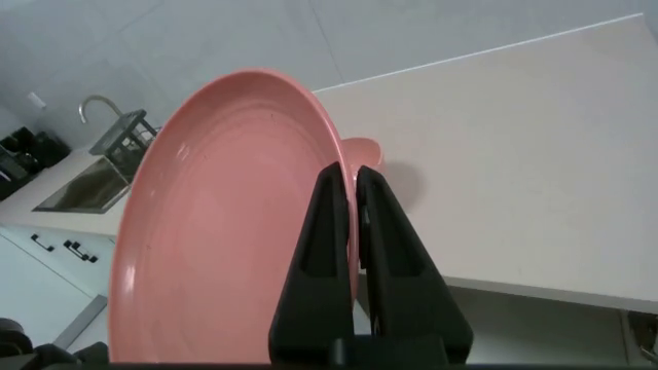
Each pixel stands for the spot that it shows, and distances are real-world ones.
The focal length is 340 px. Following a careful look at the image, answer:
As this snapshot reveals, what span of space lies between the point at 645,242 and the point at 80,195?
1478mm

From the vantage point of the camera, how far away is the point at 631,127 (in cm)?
39.8

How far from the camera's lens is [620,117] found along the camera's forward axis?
417mm

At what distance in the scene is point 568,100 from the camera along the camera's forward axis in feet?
1.58

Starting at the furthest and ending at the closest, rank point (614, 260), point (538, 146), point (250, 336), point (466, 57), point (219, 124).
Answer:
point (466, 57), point (538, 146), point (614, 260), point (219, 124), point (250, 336)

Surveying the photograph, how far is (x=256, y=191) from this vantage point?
166mm

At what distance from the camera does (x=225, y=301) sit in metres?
0.16

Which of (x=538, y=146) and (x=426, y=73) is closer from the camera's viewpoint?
(x=538, y=146)

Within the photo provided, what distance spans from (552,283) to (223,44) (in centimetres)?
105.0

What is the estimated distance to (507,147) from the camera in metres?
0.46

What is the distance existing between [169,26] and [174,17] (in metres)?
0.05

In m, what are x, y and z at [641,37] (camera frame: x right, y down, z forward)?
(0.489, -0.232, 0.514)

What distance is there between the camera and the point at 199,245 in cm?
17.8

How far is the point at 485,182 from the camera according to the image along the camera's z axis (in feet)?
1.42

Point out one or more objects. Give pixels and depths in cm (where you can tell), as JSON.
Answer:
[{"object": "sink", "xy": [88, 185], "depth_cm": 124.9}, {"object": "faucet", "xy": [82, 107]}]

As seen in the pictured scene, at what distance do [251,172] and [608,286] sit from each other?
0.32 metres

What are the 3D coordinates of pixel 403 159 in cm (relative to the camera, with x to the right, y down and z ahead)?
(12.5, -4.3, 54.5)

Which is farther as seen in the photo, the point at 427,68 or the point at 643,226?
the point at 427,68
